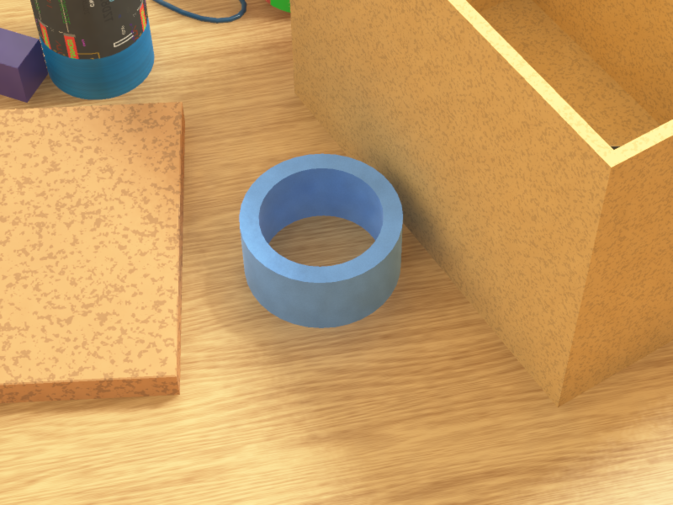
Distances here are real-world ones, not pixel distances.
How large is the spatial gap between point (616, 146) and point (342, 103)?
0.19 meters

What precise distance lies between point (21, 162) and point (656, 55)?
1.383 feet

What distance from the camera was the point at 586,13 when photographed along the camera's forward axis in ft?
3.23

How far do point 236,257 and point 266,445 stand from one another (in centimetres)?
13.8

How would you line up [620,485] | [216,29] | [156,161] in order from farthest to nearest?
[216,29]
[156,161]
[620,485]

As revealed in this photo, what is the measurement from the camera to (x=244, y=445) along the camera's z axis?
0.83 metres

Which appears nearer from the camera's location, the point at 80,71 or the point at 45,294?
the point at 45,294

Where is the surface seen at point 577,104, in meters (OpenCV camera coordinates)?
(0.166, -0.102, 0.979)

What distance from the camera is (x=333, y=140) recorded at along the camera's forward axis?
96.6 cm

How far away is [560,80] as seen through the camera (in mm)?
993

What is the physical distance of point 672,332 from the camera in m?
0.86

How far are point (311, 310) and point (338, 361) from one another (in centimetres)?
3.5

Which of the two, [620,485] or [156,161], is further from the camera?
[156,161]

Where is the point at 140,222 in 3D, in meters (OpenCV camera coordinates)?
(-0.124, -0.019, 0.898)

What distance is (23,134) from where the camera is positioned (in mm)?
943

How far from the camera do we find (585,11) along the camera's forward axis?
98.5 cm

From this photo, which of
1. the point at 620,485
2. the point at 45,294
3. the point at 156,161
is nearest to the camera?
the point at 620,485

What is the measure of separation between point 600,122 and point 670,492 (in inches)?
10.93

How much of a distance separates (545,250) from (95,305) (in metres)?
0.28

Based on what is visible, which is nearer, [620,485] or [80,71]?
[620,485]

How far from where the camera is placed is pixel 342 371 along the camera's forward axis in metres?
0.86

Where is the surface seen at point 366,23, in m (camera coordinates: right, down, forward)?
(0.017, -0.134, 0.833)

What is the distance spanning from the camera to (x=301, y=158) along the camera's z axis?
0.89 m
